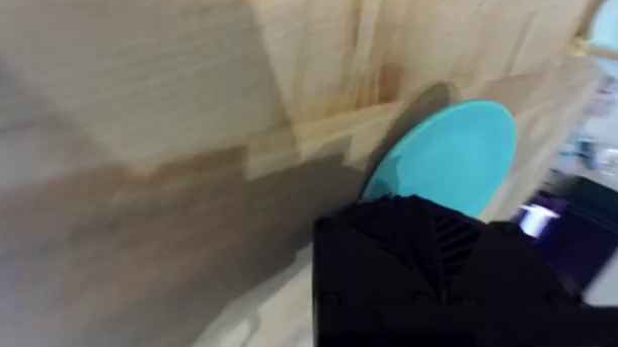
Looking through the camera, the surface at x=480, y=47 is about 0.220 m away.
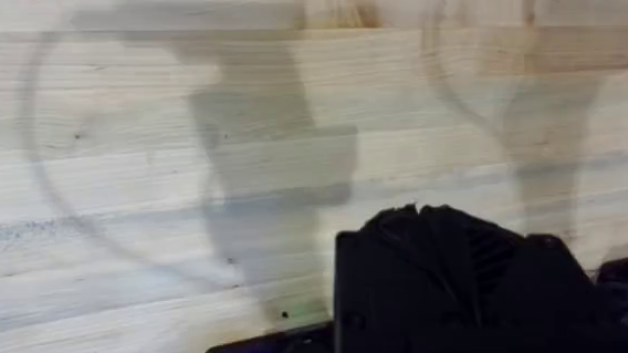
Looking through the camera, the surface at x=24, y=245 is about 0.324 m away.
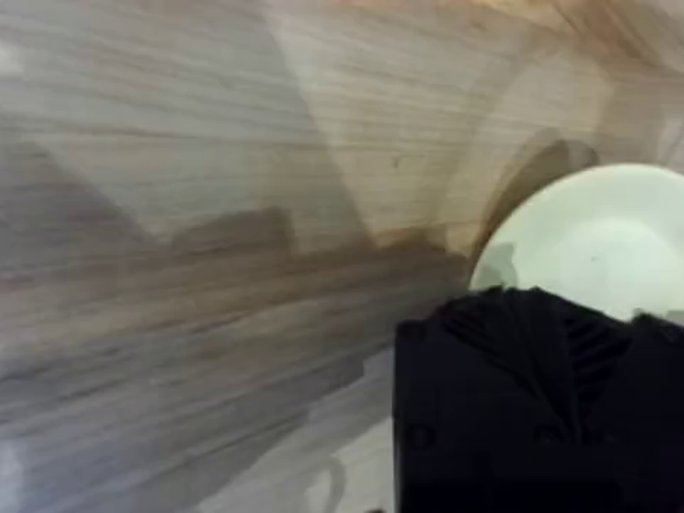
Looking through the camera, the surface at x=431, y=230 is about 0.177 m away.
